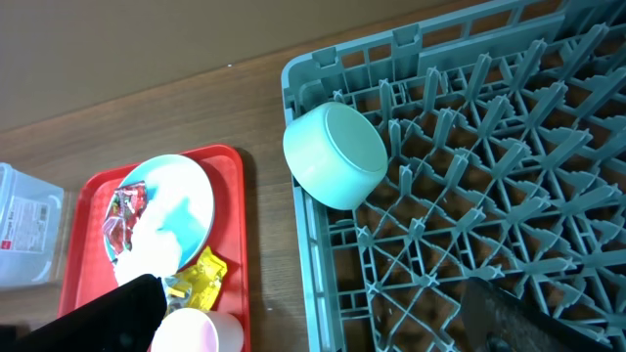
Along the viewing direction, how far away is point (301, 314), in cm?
37.9 cm.
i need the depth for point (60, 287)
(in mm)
487 mm.
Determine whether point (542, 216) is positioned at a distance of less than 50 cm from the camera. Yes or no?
Yes.
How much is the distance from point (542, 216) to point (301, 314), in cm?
28.9 cm.
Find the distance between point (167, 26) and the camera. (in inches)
18.3 in.
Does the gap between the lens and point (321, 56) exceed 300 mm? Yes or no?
Yes.
